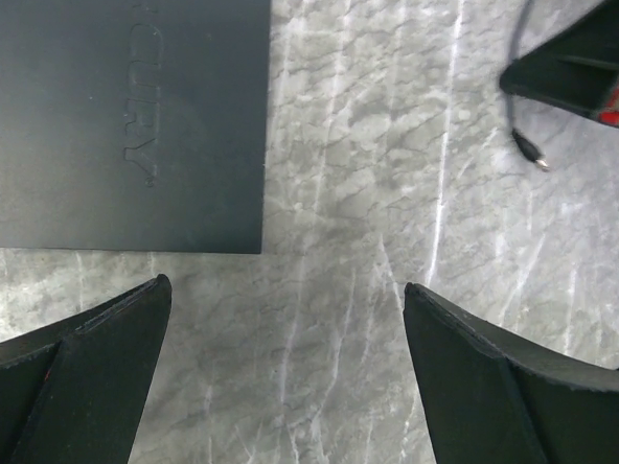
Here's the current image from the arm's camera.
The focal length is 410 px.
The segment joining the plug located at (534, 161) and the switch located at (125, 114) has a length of twenty-five centimetres.
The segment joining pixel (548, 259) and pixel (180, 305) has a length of twenty-four centimetres.
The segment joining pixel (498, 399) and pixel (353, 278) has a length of fourteen centimetres.
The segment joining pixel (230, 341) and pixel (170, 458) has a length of six centimetres.
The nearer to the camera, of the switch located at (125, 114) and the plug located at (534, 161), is the switch.
